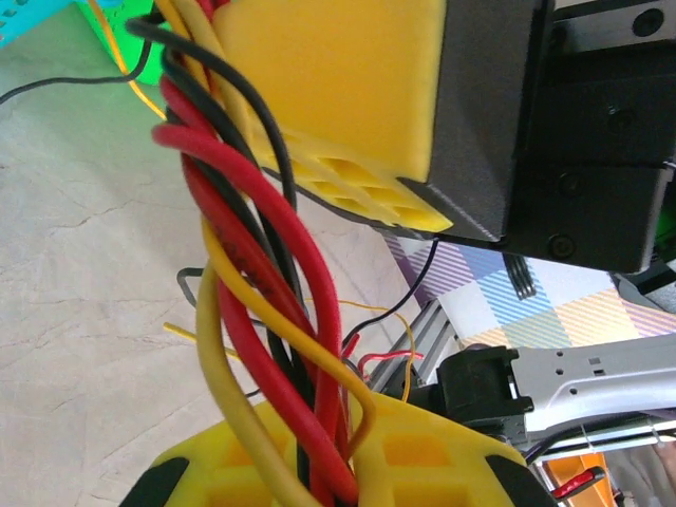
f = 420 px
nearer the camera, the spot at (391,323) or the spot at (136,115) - the spot at (136,115)
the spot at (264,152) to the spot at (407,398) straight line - 17.0 inches
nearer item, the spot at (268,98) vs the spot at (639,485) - the spot at (268,98)
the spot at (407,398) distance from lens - 18.1 inches
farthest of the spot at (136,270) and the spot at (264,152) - the spot at (136,270)
